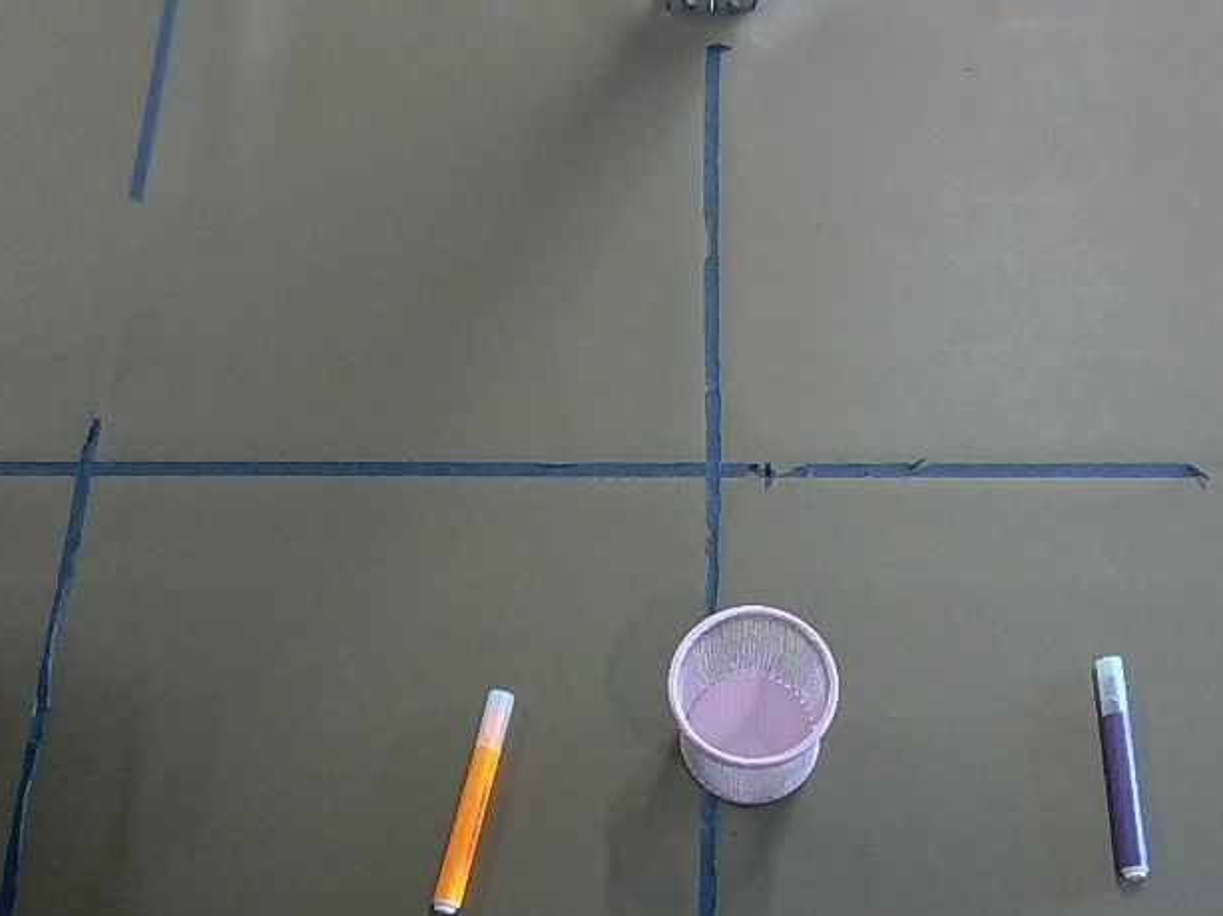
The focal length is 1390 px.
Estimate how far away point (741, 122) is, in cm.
99.3
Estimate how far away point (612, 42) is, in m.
1.022
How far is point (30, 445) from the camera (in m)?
0.900
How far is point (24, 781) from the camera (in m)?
0.824
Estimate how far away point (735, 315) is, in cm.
94.1
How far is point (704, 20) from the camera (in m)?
1.022
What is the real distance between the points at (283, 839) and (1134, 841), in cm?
49.5
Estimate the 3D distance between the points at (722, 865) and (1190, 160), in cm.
60.2
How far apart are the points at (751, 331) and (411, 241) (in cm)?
24.5
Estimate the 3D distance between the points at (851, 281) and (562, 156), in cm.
22.7
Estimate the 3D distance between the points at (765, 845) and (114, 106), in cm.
70.4
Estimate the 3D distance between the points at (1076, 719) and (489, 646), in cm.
36.1
